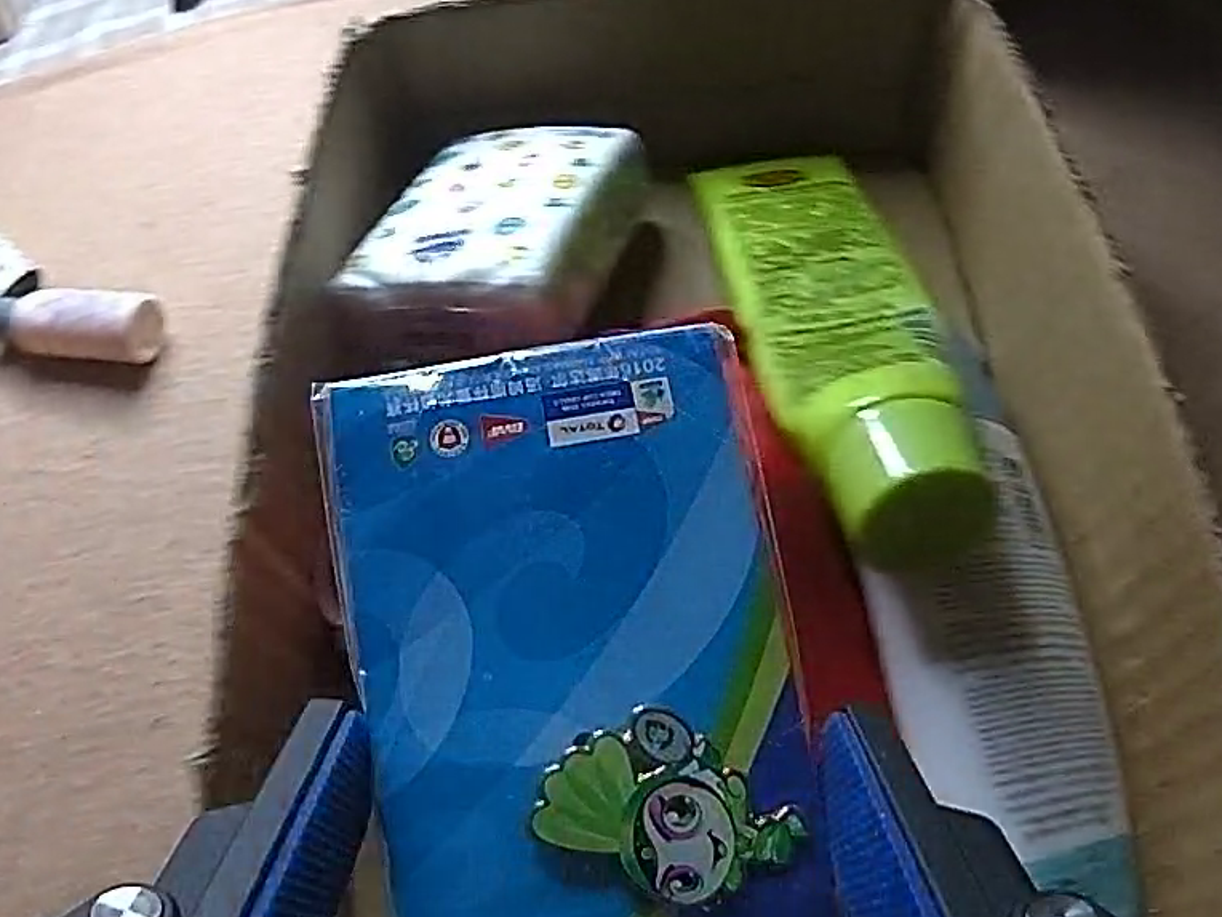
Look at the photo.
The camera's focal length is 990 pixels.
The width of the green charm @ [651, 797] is 19 mm.
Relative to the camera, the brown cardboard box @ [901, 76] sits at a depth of 257 mm.
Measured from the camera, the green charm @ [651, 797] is 115 mm away.
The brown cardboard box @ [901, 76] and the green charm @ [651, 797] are 224 mm apart.
